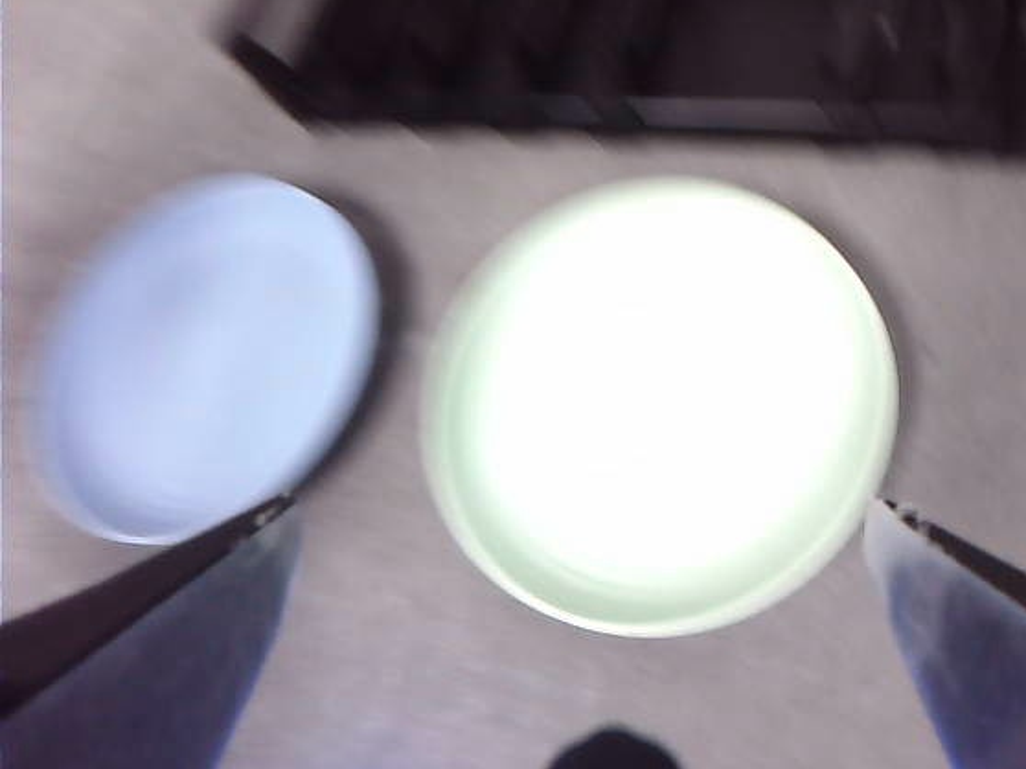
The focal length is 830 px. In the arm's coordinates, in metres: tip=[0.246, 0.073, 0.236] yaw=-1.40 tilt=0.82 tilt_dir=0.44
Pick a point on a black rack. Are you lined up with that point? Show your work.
Black rack: pixel (909, 39)
Spot straight below the gripper: (749, 641)
Gap right in the picture ≈ 0.092 m
Gap up in the picture ≈ 0.269 m
Picture right, in the arm's axes = (cos(yaw), sin(yaw)) = (cos(-1.40), sin(-1.40)) = (0.170, -0.985)
Picture up, in the arm's axes = (-sin(yaw), cos(yaw)) = (0.985, 0.170)
Move = gap right × picture right + gap up × picture up = 0.092 × (0.170, -0.985) + 0.269 × (0.985, 0.170) = (0.281, -0.045) m
Goal = tip + move = (0.246, 0.073) + (0.281, -0.045) = (0.527, 0.028) m
Distance to move = √(0.281² + (-0.045)²) = 0.285 m
Lined up (within 0.02 m)? 0.285 ≥ 0.02, so no
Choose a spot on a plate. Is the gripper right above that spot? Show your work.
Plate: pixel (659, 411)
Spot straight below the gripper: (749, 641)
Gap right in the picture ≈ -0.035 m
Gap up in the picture ≈ 0.097 m
Picture right, in the arm's axes = (cos(yaw), sin(yaw)) = (cos(-1.40), sin(-1.40)) = (0.170, -0.985)
Picture up, in the arm's axes = (-sin(yaw), cos(yaw)) = (0.985, 0.170)
Move = gap right × picture right + gap up × picture up = -0.035 × (0.170, -0.985) + 0.097 × (0.985, 0.170) = (0.090, 0.051) m
Goal = tip + move = (0.246, 0.073) + (0.090, 0.051) = (0.336, 0.124) m
Distance to move = √(0.090² + 0.051²) = 0.103 m
Lined up (within 0.02 m)? 0.103 ≥ 0.02, so no
